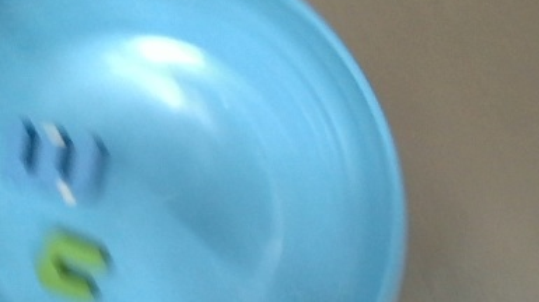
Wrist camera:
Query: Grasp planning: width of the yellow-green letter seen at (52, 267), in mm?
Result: 23
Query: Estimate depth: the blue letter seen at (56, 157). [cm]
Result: 20.5
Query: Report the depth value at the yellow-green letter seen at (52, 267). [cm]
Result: 20.9
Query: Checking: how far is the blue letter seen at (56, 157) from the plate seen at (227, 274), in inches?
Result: 3.1
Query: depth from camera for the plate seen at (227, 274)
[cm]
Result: 21.4
